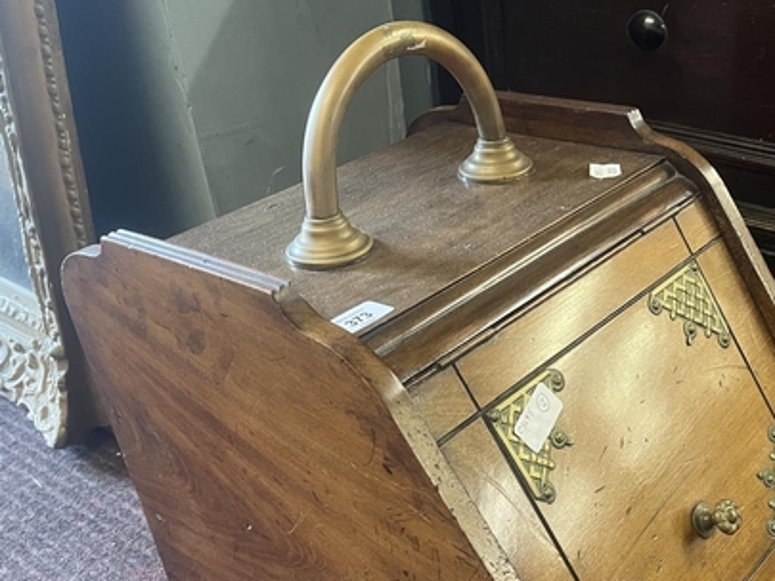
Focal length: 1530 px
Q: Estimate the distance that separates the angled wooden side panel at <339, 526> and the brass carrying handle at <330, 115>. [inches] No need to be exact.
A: 9 inches
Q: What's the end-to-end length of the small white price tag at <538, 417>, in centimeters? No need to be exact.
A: 4 centimeters
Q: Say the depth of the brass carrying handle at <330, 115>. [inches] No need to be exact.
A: 35 inches
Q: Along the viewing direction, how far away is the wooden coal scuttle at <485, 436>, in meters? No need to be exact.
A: 0.87 meters
